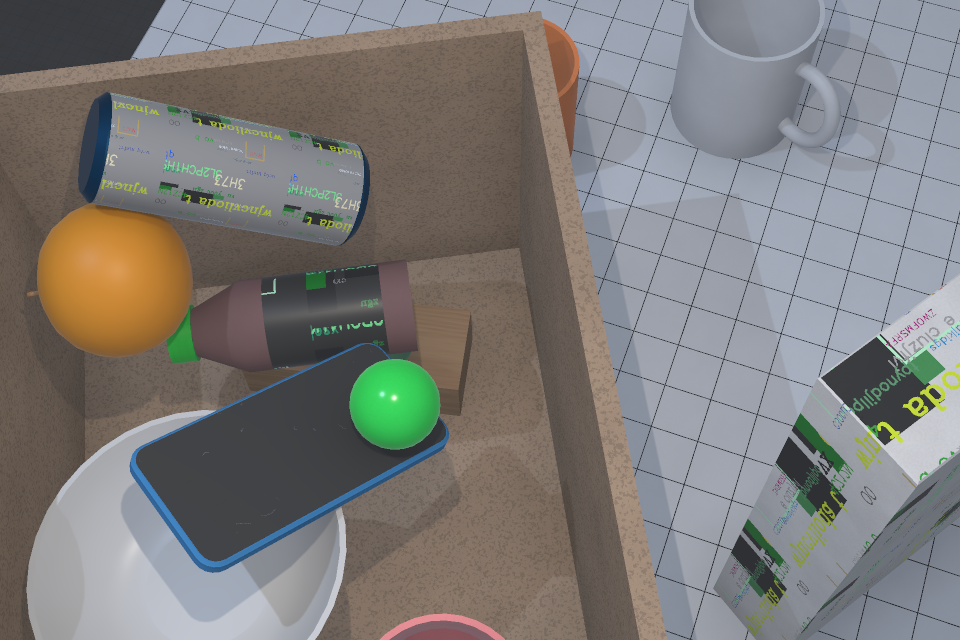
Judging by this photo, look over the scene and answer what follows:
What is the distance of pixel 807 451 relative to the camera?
0.56 metres

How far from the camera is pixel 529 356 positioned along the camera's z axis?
2.730 ft

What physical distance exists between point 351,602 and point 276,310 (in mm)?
184

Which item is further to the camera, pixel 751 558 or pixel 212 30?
pixel 212 30

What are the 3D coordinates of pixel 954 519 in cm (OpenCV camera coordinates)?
(27.1, 11.4, 77.1)

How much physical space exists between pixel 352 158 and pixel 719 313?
288 mm

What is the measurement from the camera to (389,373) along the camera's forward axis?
24.50 inches

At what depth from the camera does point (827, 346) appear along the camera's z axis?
836 millimetres

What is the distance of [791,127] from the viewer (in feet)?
2.87

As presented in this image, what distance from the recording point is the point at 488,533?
78.1 centimetres

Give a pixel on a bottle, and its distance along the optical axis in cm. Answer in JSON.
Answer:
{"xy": [300, 318], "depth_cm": 68.9}

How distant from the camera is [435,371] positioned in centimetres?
78.6

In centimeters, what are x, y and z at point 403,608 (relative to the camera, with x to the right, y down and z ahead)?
(-4.3, 16.3, 76.2)

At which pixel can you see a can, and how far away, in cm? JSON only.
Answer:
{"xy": [221, 171], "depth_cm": 63.8}

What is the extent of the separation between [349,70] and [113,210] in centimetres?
13.7

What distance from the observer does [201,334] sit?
2.283 feet

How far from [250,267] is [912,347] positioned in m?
0.45

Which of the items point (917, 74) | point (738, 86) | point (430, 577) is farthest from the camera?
point (917, 74)
